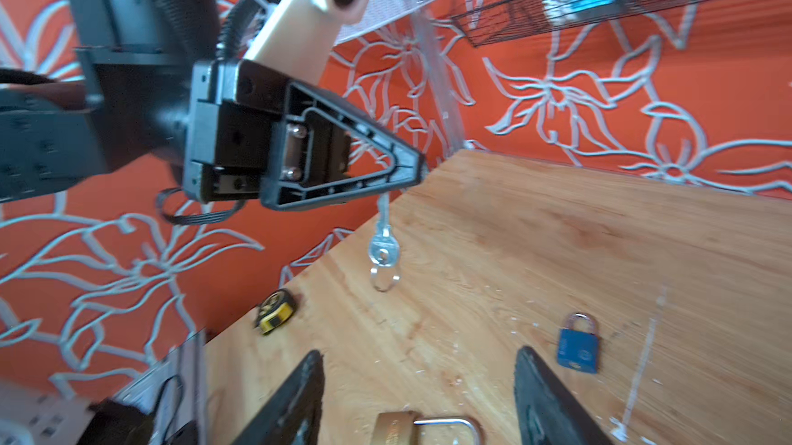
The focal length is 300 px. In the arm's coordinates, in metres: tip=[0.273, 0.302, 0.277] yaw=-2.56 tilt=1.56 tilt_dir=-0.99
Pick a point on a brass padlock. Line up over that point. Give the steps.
Brass padlock: pixel (422, 439)
Spot straight below the gripper: below the picture
Error right in the picture ≈ -0.091 m
Error up in the picture ≈ 0.110 m
Picture right, in the arm's axes = (cos(yaw), sin(yaw)) = (cos(-2.56), sin(-2.56)) = (-0.836, -0.549)
Picture up, in the arm's axes = (-sin(yaw), cos(yaw)) = (0.549, -0.836)
Move = error right × picture right + error up × picture up = -0.091 × (-0.836, -0.549) + 0.110 × (0.549, -0.836) = (0.136, -0.042) m
Goal = tip + move = (0.273, 0.302) + (0.136, -0.042) = (0.409, 0.260) m
Distance to move = √(0.136² + (-0.042)²) = 0.142 m
Lined up already (within 0.02 m)? 0.142 ≥ 0.02, so no
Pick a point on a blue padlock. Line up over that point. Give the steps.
Blue padlock: pixel (579, 348)
Spot straight below the gripper: below the picture
Error right in the picture ≈ 0.090 m
Error up in the picture ≈ 0.151 m
Picture right, in the arm's axes = (cos(yaw), sin(yaw)) = (cos(-2.56), sin(-2.56)) = (-0.836, -0.549)
Picture up, in the arm's axes = (-sin(yaw), cos(yaw)) = (0.549, -0.836)
Move = error right × picture right + error up × picture up = 0.090 × (-0.836, -0.549) + 0.151 × (0.549, -0.836) = (0.008, -0.176) m
Goal = tip + move = (0.273, 0.302) + (0.008, -0.176) = (0.281, 0.126) m
Distance to move = √(0.008² + (-0.176)²) = 0.176 m
Lined up already (within 0.02 m)? 0.176 ≥ 0.02, so no
